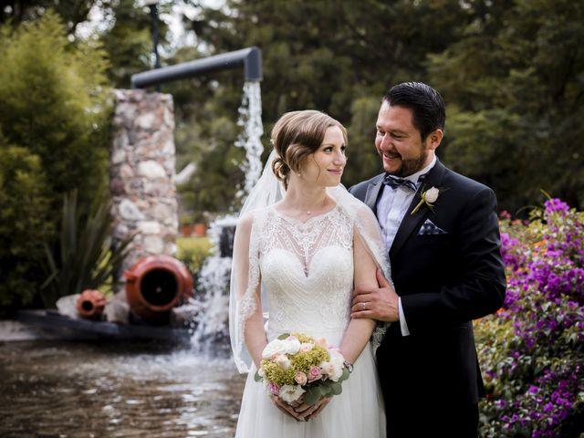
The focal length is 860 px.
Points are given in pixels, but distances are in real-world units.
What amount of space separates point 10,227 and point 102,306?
6.46ft

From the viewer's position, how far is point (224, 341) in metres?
9.62

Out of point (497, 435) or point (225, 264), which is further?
point (225, 264)

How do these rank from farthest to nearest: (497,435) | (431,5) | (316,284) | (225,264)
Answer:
(431,5) → (225,264) → (497,435) → (316,284)

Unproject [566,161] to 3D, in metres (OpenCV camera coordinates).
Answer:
(4.80, -1.00, 15.11)

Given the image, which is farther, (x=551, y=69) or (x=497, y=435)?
(x=551, y=69)

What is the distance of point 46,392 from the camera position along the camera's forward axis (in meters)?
7.35

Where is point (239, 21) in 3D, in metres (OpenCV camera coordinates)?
(-1.28, -4.82, 21.03)

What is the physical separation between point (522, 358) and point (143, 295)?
6734 millimetres

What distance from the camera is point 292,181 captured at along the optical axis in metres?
3.35

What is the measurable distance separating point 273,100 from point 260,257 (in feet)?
56.0

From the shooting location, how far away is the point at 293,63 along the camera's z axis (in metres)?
19.8

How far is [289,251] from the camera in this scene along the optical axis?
3.25 m

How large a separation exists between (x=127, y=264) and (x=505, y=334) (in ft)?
27.6

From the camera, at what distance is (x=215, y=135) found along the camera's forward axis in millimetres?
20766

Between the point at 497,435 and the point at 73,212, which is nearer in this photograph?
the point at 497,435

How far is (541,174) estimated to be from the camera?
15.5 meters

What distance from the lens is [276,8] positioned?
66.3 ft

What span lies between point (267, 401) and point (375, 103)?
15.1m

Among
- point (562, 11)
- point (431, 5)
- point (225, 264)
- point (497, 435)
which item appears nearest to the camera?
point (497, 435)

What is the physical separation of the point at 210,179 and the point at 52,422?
1435 cm

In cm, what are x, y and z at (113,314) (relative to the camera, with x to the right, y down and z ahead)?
(-226, 121, 1091)

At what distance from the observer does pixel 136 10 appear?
19.9 metres
